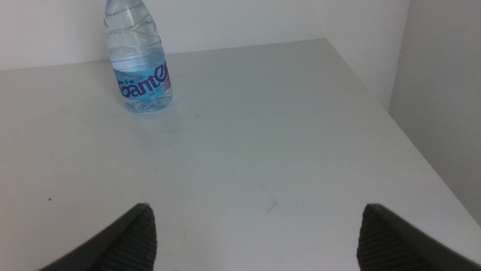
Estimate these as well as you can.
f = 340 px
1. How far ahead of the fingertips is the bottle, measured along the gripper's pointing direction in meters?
0.319 meters
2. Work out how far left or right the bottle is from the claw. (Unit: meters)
0.134 meters left
